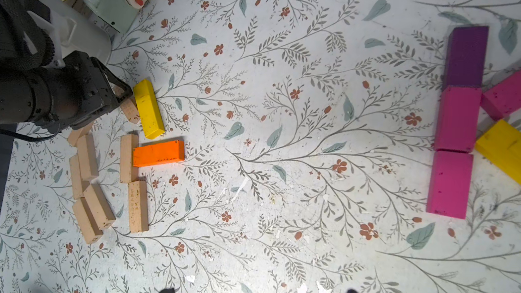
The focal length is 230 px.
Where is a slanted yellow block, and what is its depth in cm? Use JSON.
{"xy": [519, 152], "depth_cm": 21.0}
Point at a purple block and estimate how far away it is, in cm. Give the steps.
Location: (466, 55)
Endpoints: (462, 87), (469, 26)
Apparent size = sqrt((469 - 462)**2 + (87 - 26)**2) = 61 px
True size ~ 6.0 cm
Distance = focal length * true size / apparent size = 230 * 6.0 / 61 = 22.6 cm
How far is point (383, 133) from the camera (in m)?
0.261
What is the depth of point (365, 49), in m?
0.276
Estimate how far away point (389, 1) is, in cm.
27.2
